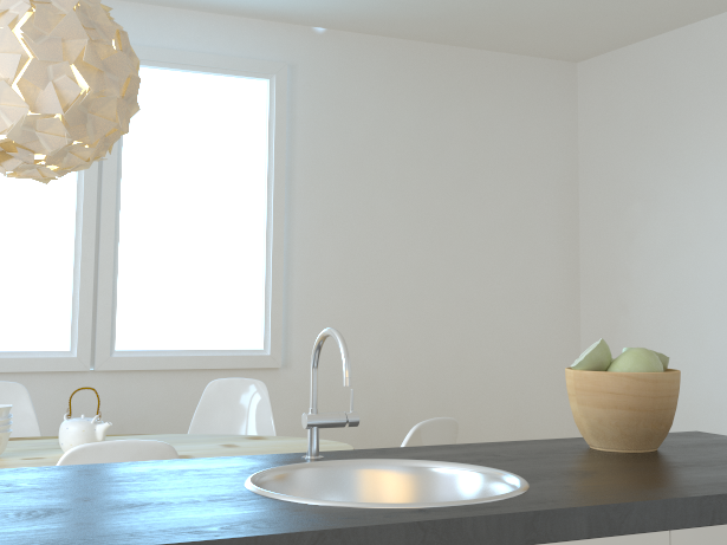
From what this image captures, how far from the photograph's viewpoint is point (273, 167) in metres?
5.37

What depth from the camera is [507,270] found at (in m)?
6.01

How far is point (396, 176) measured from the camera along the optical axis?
18.8 feet

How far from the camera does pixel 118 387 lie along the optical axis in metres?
5.07

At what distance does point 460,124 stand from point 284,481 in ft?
14.7

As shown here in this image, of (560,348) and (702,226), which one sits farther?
(560,348)

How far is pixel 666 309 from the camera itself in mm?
5547

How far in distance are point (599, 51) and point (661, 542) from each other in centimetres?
497

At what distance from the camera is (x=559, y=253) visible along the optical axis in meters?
6.17

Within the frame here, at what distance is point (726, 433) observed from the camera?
5148 mm

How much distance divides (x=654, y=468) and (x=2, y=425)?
2.27 meters

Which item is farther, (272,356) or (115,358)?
(272,356)

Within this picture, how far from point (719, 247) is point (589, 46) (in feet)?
4.71

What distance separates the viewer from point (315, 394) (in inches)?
69.5

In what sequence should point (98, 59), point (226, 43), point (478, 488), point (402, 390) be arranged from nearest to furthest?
point (478, 488), point (98, 59), point (226, 43), point (402, 390)

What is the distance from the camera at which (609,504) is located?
136 centimetres

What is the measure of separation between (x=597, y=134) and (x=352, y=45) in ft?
5.13

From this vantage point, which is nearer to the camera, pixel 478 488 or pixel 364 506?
pixel 364 506

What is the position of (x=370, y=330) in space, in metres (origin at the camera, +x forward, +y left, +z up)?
(5.64, -0.04, -0.31)

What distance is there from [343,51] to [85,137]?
2.69 metres

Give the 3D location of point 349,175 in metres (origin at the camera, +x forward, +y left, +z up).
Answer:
(5.61, 0.08, 0.52)

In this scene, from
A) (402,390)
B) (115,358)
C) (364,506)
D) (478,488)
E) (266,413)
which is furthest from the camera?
(402,390)

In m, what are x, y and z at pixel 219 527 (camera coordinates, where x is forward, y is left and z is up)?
(1.20, 0.16, -0.28)
